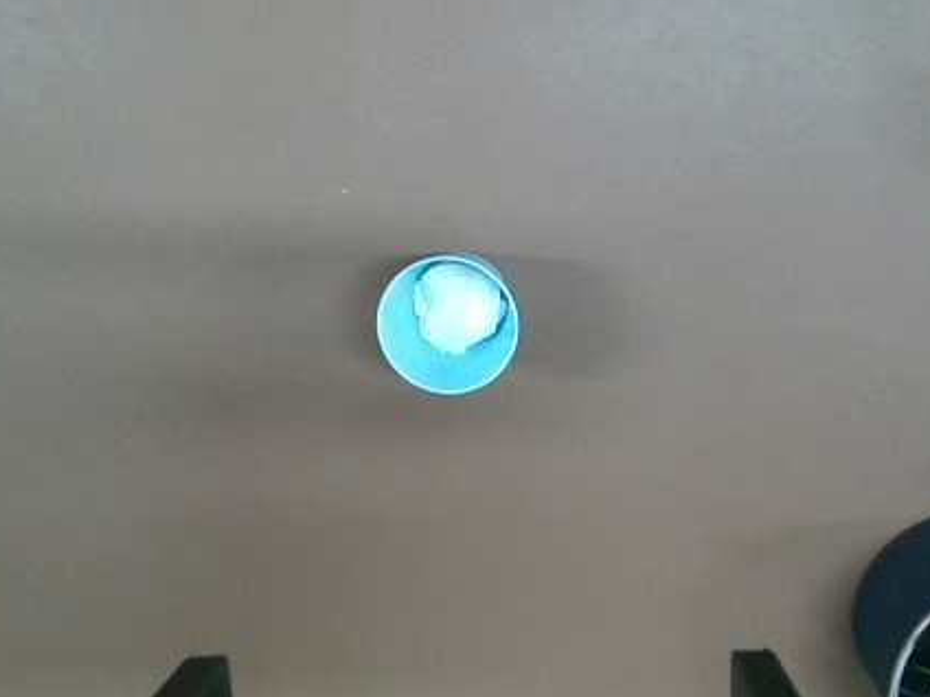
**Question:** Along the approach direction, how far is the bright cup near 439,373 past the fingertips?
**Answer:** 356 mm

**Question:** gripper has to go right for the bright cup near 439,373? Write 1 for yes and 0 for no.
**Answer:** 0

